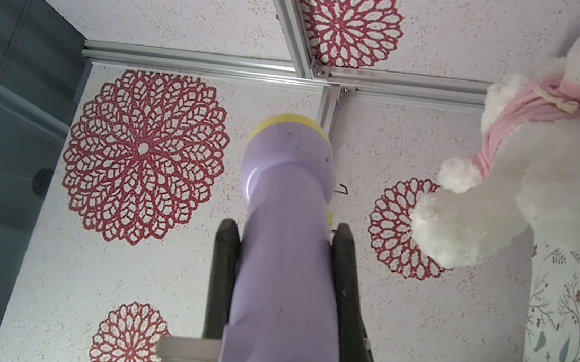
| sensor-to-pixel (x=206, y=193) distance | 72.1 cm |
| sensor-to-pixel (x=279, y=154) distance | 15.0 cm |
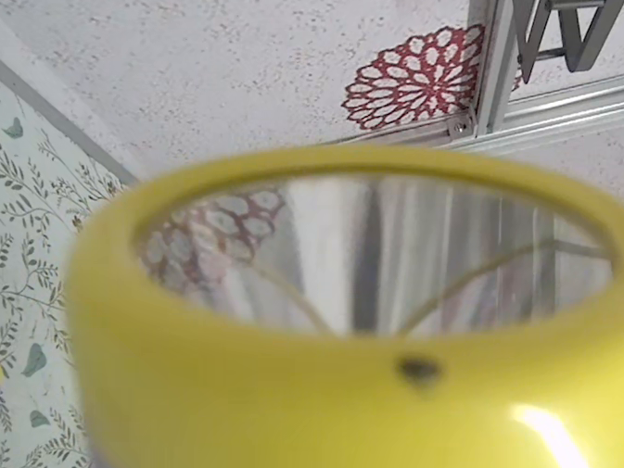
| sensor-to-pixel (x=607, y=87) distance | 70.8 cm |
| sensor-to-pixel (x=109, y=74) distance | 57.5 cm |
